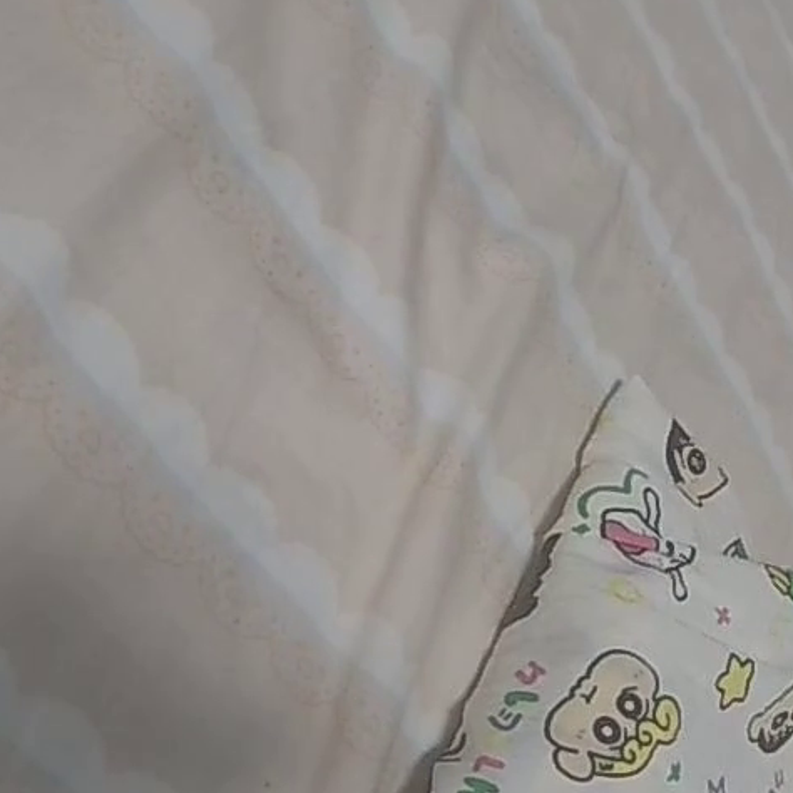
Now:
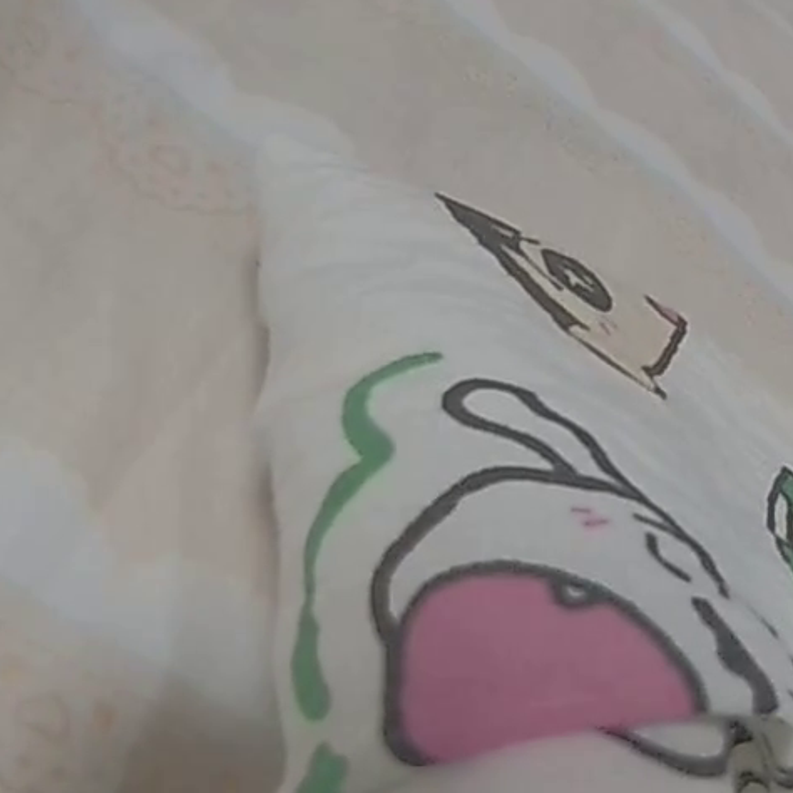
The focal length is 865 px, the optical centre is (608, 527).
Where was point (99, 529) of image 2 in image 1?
[535, 523]
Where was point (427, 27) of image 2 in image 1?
[666, 303]
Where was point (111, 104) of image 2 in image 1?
[560, 351]
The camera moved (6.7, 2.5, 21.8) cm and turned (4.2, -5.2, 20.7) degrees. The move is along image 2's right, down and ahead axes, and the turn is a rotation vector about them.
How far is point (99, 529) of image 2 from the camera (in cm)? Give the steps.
Same point in image 1: (535, 523)
Lens distortion: too large to triangulate
Estimated depth: about 9.3 cm
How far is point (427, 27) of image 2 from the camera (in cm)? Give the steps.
Same point in image 1: (666, 303)
Lens distortion: too large to triangulate
Estimated depth: about 16.7 cm
